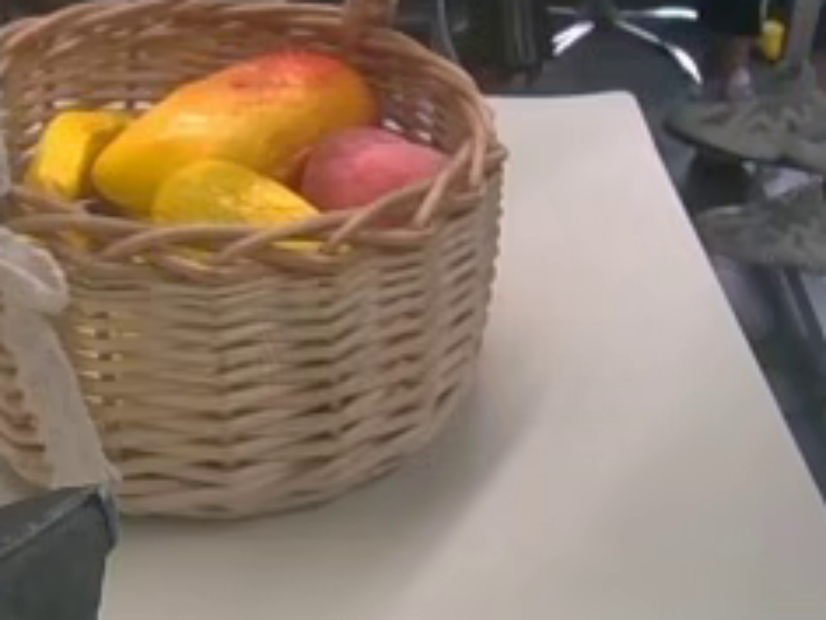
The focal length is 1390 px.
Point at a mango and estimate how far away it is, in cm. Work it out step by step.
Position in the image: (264, 110)
Edge pixels: (99, 188), (366, 81)
Apparent span = sqrt((366 - 99)^2 + (188 - 81)^2) = 288 px
Physical span ≈ 10.4 cm
Distance from the camera = focal length * physical span / apparent span = 1390 * 10.4 / 288 = 50.2 cm
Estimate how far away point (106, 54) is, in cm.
53.1
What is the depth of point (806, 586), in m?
0.405
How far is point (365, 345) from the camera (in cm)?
39.3
